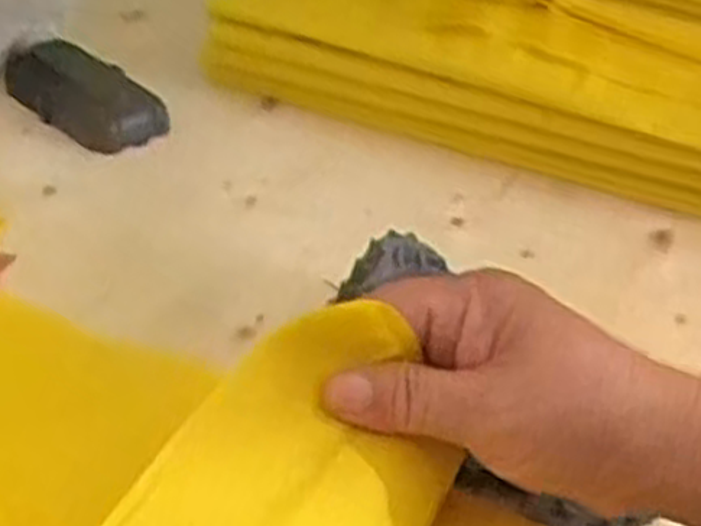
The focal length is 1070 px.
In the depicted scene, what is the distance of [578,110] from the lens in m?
0.582

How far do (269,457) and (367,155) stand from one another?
0.346 metres

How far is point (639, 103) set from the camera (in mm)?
581

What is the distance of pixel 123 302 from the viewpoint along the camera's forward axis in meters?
0.511

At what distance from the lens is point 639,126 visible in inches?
22.53

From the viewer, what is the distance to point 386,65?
62.9 centimetres

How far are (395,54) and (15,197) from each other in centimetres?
22.6

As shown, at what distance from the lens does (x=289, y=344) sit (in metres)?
0.312

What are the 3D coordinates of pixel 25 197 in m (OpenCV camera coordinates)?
(-0.172, -0.035, 0.587)

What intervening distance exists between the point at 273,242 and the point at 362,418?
0.246 metres

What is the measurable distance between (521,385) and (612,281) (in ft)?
0.752

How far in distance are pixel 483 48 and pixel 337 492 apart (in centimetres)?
36.3

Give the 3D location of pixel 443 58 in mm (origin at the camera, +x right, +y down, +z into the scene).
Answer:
(53, -117, 611)

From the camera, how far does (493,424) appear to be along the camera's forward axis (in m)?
0.311

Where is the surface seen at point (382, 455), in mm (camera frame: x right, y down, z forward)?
(10, 59, 326)

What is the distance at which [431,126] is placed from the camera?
626 millimetres

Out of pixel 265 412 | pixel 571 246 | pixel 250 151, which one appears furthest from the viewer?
pixel 250 151

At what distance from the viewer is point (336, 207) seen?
57.2 centimetres

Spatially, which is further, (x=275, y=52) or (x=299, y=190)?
(x=275, y=52)

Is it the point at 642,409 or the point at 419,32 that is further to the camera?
the point at 419,32

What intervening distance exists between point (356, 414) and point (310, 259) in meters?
0.219

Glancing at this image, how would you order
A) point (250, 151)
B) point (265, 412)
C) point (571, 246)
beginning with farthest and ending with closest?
point (250, 151) → point (571, 246) → point (265, 412)

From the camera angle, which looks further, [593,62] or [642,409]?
[593,62]
